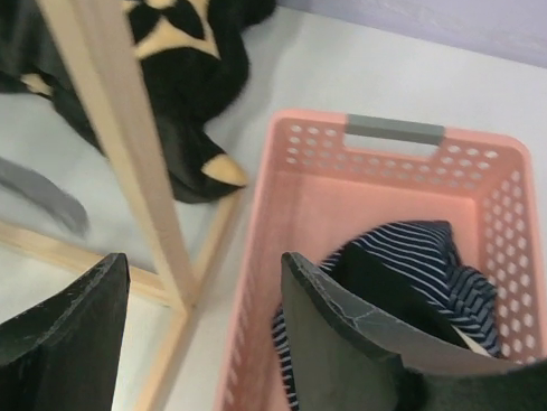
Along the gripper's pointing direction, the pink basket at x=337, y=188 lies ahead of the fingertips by 22.7 cm.
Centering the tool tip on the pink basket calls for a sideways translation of 12.6 cm right.
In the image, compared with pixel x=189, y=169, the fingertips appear lower.
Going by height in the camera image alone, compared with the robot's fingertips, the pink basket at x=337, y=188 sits higher.
